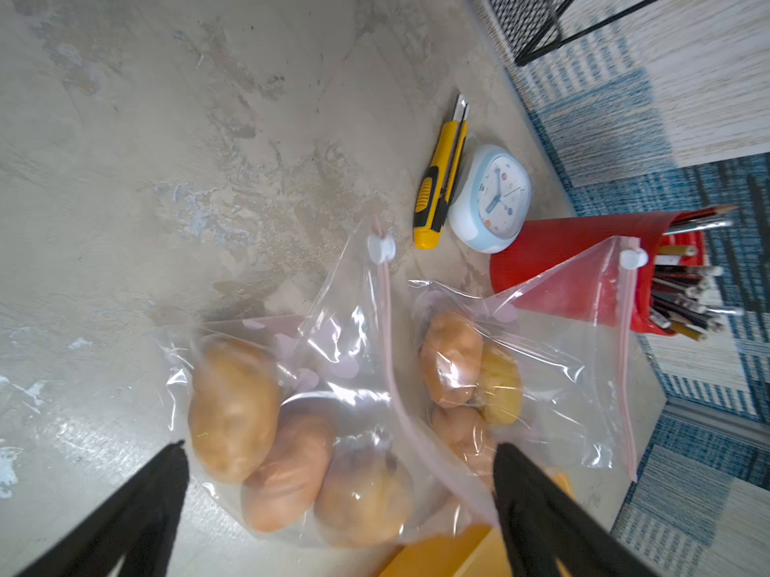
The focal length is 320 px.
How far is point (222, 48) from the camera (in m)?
0.251
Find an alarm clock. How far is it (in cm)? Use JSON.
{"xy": [488, 209], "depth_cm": 35.4}
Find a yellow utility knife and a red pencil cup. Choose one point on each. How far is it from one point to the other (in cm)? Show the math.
Yellow utility knife: at (433, 197), depth ~ 33.3 cm
Red pencil cup: at (555, 239), depth ~ 34.6 cm
Gap across the image ~ 14.0 cm
Depth gap = 34.6 - 33.3 = 1.3 cm
Straight-line distance = sqrt(gap across the image**2 + depth gap**2) = sqrt(14.0**2 + 1.3**2) = 14.1 cm
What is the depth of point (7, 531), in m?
0.217
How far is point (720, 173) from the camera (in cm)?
35.4
